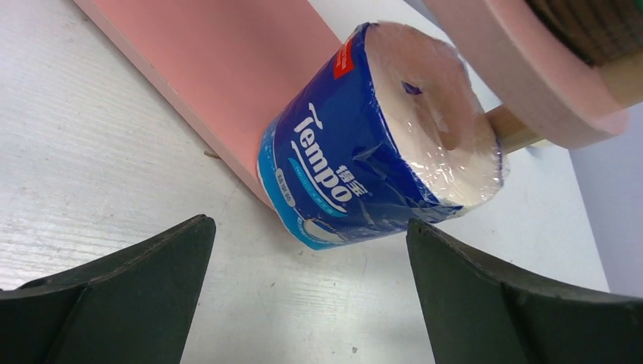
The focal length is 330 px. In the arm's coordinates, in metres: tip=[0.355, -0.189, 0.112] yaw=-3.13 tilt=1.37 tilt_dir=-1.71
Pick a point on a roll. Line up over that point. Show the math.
Roll: at (381, 155)
Where the gripper would land: (230, 261)
Error right in the picture ~ 0.013 m
Error up in the picture ~ 0.024 m
Picture right, in the arm's axes = (cos(yaw), sin(yaw)) = (cos(-3.13), sin(-3.13)) = (-1.000, -0.012)
Picture up, in the arm's axes = (-sin(yaw), cos(yaw)) = (0.012, -1.000)
Move = error right * picture right + error up * picture up = 0.013 * (-1.000, -0.012) + 0.024 * (0.012, -1.000) = (-0.013, -0.024) m
Goal = tip + move = (0.355, -0.189) + (-0.013, -0.024) = (0.342, -0.213) m
Length of the move = sqrt((-0.013)**2 + (-0.024)**2) = 0.027 m
Lined up before moving (within 0.02 m)? 0.027 >= 0.02, so no
